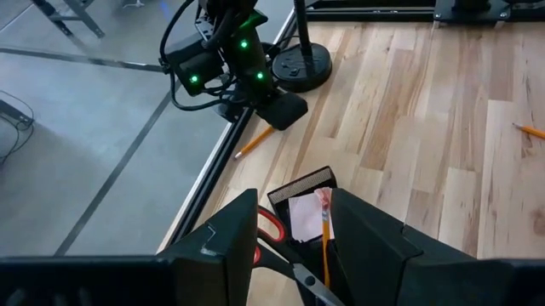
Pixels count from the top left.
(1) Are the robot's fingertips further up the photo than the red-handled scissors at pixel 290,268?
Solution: Yes.
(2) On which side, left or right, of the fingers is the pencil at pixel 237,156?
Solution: Left.
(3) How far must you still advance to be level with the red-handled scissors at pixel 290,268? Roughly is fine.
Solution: 0.15 meters.
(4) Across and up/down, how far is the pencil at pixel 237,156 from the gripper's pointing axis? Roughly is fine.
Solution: Left: 0.08 meters and down: 0.13 meters.
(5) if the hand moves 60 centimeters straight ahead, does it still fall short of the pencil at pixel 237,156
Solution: No.
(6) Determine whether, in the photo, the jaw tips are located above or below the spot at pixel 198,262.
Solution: Above.
